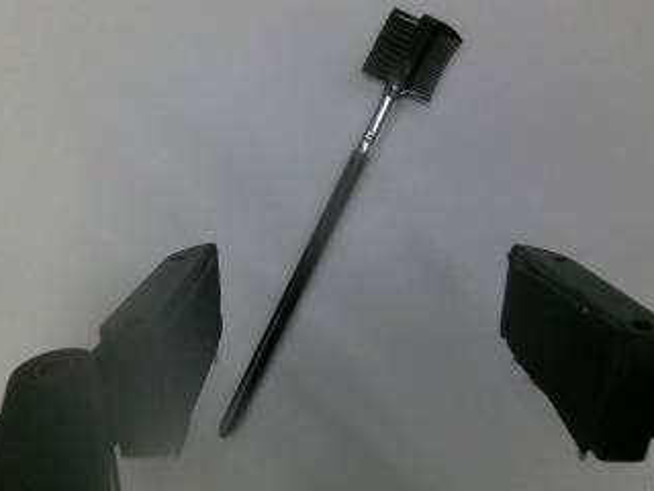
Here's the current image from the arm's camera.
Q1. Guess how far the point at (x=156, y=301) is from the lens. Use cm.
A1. 7.5 cm

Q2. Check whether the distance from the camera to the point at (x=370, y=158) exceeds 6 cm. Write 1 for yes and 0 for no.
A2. 1

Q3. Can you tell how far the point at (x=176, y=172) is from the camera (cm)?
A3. 16.2 cm

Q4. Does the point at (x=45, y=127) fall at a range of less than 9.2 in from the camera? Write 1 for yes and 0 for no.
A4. 1

